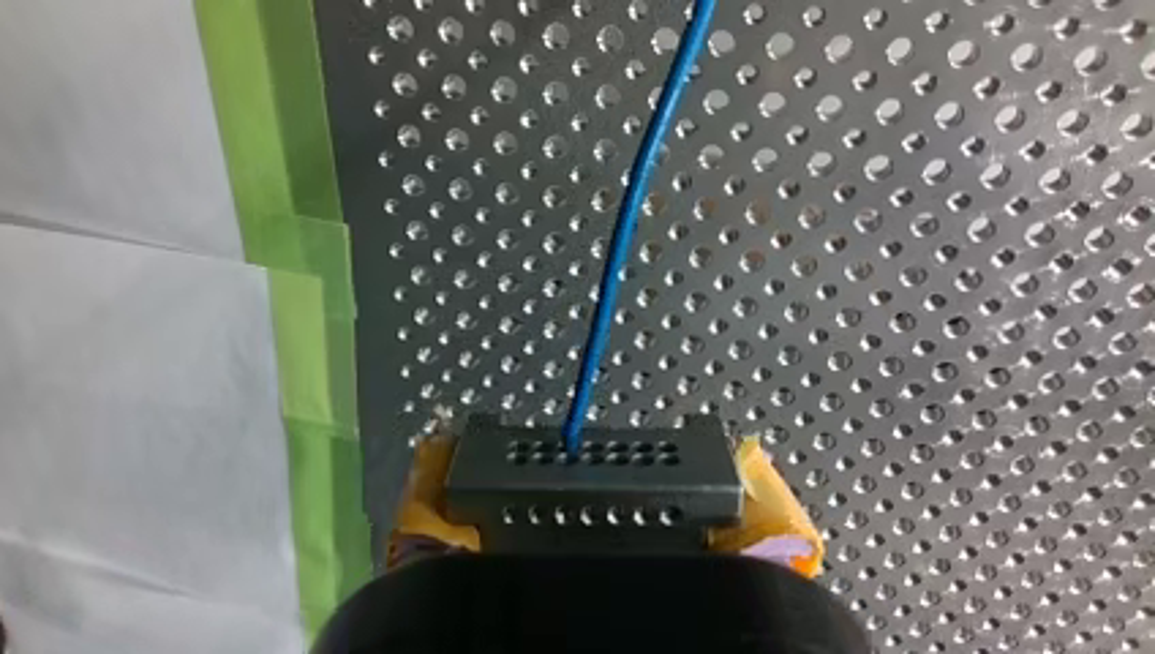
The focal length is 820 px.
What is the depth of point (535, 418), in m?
0.382
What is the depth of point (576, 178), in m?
0.324
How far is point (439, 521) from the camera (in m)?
0.116
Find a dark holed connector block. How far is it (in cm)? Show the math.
Location: (636, 494)
Endpoints: (448, 483), (739, 486)
Span in pixels = sqrt((739 - 448)^2 + (486 - 483)^2) = 291 px
Physical span: about 4.1 cm
Distance from the camera = focal length * physical span / span in pixels = 820 * 4.1 / 291 = 11.6 cm
